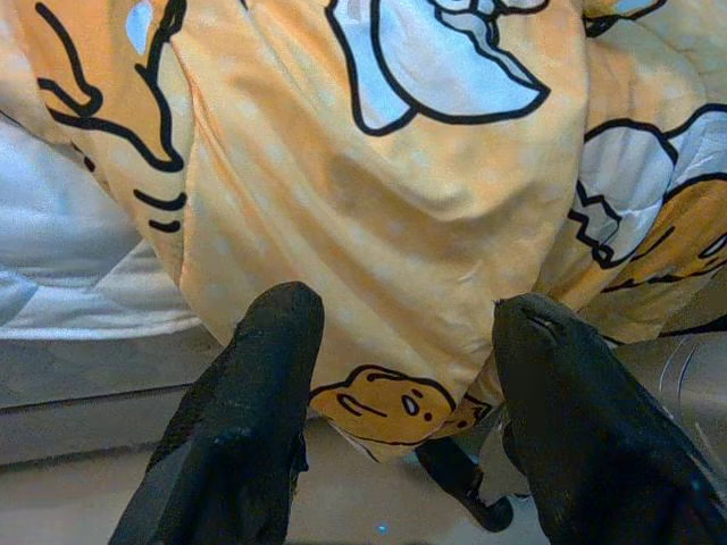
Question: Figure out whether pixel (x=633, y=74) or pixel (x=64, y=395) is nearer the camera. Format: JSON
Answer: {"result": "pixel (x=633, y=74)"}

Question: Depth comparison between pixel (x=360, y=393) and pixel (x=482, y=67): which is farther? Format: JSON
Answer: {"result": "pixel (x=360, y=393)"}

Question: Say the depth of pixel (x=451, y=115). Answer in centimeters. Format: JSON
Answer: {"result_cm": 29.2}

Question: If I'm looking through this camera, how far away is pixel (x=114, y=82)? Answer in centimeters. Format: JSON
Answer: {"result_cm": 25.2}

Question: How far is it from pixel (x=114, y=82) over to pixel (x=273, y=225)? Answer in centimeters. Format: JSON
Answer: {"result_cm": 11.6}

Question: Quick one: depth of pixel (x=273, y=225)? Answer in centimeters. Format: JSON
Answer: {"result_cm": 28.1}

